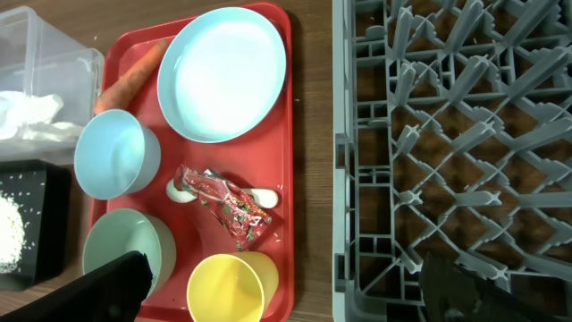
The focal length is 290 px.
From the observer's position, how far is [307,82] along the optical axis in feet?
1.19

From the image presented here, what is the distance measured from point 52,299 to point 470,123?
0.35m

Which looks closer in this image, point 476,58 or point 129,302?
point 129,302

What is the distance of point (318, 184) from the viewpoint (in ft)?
1.11

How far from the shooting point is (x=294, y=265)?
0.33 m

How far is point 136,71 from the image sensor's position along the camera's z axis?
41.3 centimetres

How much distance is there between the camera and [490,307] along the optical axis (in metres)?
0.06

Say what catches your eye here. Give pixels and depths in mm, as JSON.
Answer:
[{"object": "carrot", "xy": [130, 76], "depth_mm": 412}]

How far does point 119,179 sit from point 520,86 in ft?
1.60

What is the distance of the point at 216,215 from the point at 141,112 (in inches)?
7.89

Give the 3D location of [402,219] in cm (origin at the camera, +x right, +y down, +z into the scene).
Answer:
(12.5, 6.2, 30.2)

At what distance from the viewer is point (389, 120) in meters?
0.31

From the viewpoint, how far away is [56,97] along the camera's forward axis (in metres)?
0.40

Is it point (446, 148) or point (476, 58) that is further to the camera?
point (446, 148)

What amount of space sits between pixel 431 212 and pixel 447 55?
0.17 m

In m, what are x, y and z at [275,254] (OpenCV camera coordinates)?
(-0.009, 0.110, 0.339)

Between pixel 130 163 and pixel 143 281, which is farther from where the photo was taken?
pixel 130 163

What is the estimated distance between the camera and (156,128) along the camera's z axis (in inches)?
16.30
